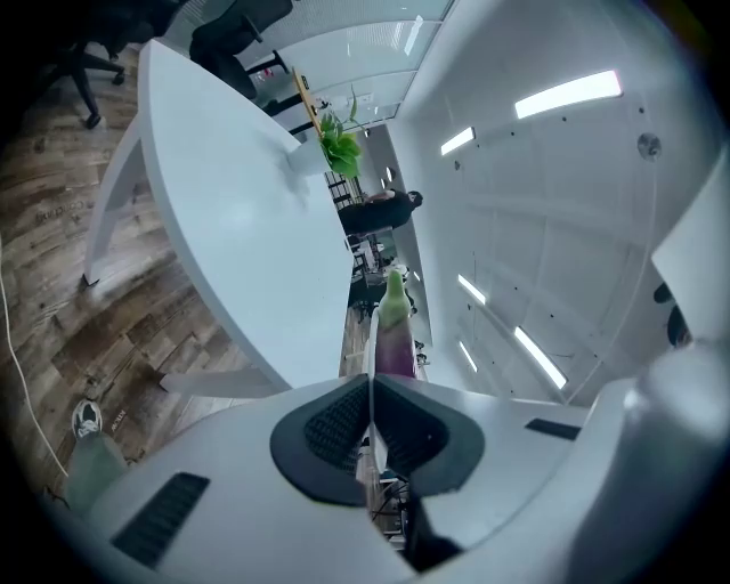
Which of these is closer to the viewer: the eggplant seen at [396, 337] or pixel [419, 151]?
The eggplant seen at [396, 337]
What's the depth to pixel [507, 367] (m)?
3.668 m
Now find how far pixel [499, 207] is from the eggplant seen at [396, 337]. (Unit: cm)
429.6 cm
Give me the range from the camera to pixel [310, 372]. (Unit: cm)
25.4 cm
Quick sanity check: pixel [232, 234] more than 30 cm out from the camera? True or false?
False
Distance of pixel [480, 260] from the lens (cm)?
393.8 cm
